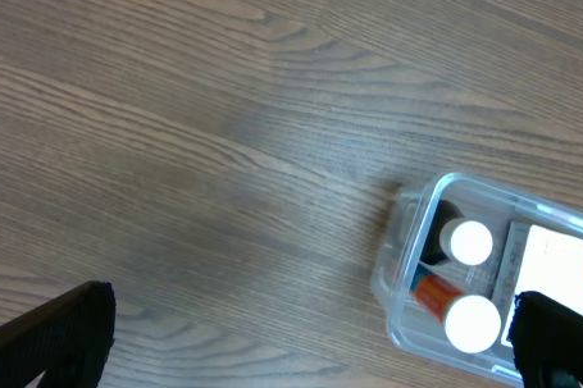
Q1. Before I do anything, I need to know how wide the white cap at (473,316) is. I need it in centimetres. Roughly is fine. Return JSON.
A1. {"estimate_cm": 3}

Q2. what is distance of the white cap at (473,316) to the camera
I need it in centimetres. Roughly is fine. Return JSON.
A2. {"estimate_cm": 25}

